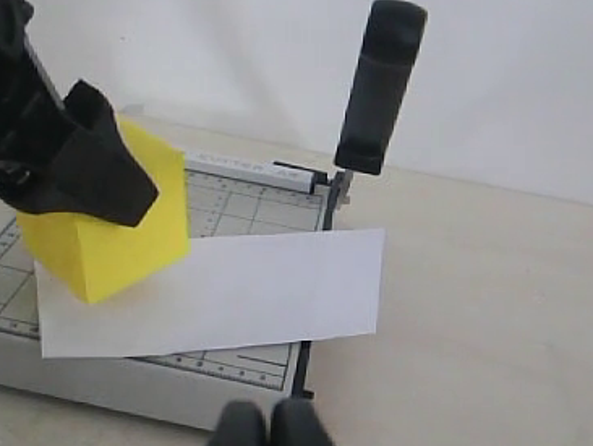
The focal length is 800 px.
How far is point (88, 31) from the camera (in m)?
0.677
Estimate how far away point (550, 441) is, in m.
0.414
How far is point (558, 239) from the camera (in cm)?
61.0
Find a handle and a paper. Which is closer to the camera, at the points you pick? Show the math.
Handle: pixel (396, 26), depth ≈ 23.5 cm
Paper: pixel (266, 289), depth ≈ 42.7 cm
Compare the depths: 23.5 < 42.7
Answer: handle
